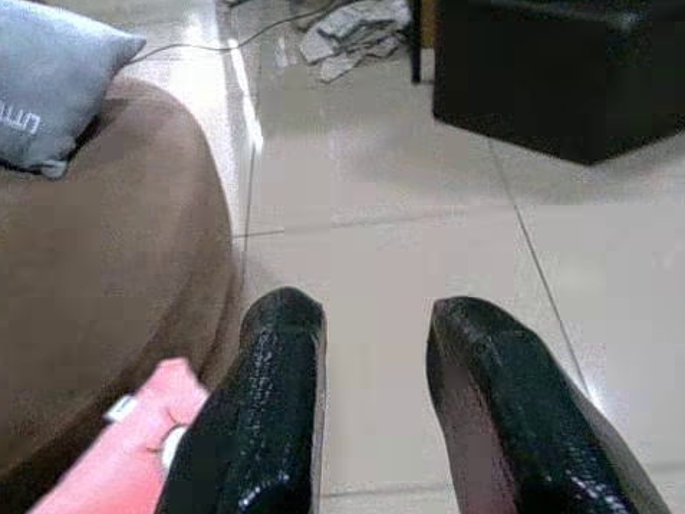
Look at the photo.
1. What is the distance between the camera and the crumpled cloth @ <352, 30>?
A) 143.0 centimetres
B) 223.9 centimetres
A
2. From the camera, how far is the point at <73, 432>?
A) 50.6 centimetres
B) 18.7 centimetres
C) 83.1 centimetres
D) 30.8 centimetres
A
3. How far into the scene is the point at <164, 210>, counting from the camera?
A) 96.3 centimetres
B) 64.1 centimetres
B
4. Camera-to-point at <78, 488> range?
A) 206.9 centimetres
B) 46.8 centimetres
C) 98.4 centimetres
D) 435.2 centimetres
B
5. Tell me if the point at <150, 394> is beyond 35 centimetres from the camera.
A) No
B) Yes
B
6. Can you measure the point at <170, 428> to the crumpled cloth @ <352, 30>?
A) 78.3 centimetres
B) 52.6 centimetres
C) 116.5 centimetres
C
